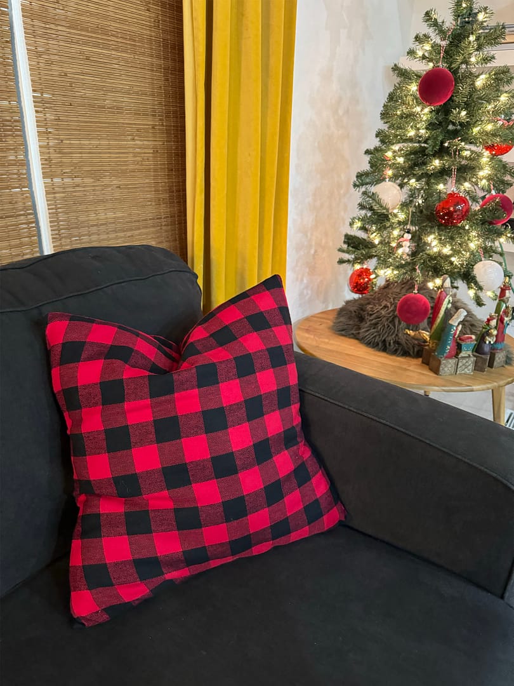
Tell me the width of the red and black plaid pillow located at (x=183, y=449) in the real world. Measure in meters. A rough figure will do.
0.5 meters
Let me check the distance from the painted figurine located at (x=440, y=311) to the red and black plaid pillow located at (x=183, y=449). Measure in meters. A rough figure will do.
0.8 meters
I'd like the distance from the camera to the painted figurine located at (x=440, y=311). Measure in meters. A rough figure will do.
1.7 meters
